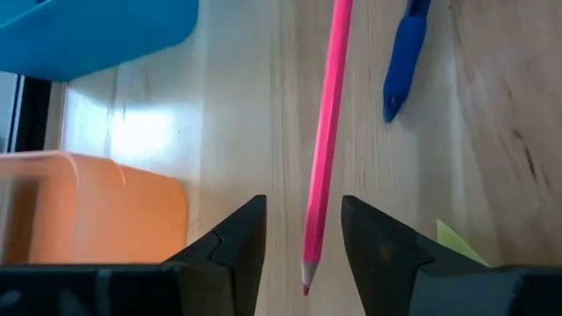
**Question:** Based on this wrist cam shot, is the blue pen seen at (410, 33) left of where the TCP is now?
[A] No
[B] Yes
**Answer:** A

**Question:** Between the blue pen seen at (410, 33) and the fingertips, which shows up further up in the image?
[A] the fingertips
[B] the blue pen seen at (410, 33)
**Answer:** B

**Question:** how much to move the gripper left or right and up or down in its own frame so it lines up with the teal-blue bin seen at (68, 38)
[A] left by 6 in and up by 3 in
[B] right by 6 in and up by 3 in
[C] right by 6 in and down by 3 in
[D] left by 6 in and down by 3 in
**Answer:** A

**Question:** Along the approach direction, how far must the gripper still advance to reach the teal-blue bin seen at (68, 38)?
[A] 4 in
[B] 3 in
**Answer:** A

